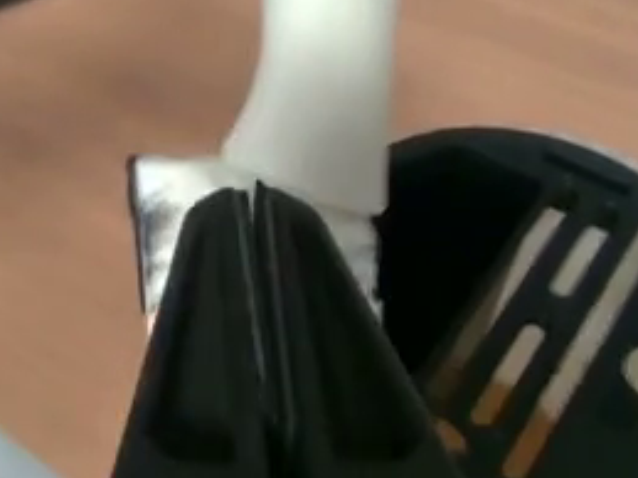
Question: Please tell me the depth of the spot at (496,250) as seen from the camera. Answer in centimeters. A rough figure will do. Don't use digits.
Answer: thirty centimetres

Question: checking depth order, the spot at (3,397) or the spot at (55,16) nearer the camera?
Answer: the spot at (3,397)

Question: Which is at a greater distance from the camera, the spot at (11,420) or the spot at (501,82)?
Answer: the spot at (501,82)

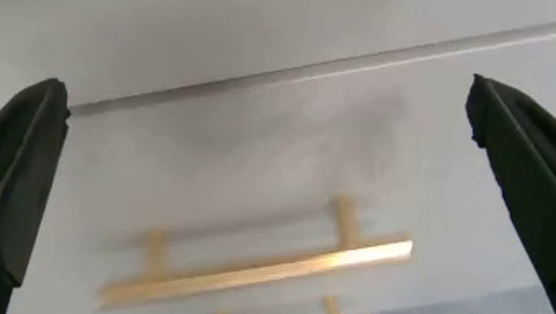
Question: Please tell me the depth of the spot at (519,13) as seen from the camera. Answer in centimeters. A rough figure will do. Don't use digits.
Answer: twenty centimetres

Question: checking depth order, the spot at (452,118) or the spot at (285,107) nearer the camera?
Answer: the spot at (285,107)

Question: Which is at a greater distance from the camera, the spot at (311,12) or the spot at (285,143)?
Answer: the spot at (285,143)

